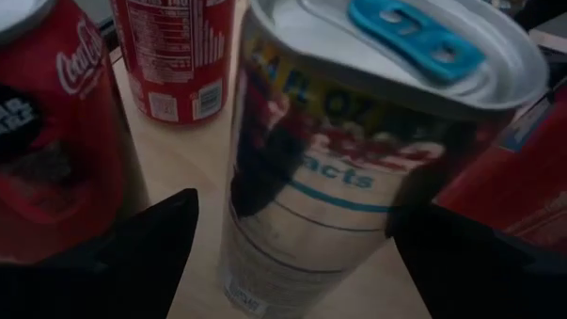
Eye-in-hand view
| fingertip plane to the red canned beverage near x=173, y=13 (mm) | 62 |
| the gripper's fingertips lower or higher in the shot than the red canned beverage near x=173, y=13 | lower |
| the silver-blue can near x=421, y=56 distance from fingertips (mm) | 68 |
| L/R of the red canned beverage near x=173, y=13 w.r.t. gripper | left |
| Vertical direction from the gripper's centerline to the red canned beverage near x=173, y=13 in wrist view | up |
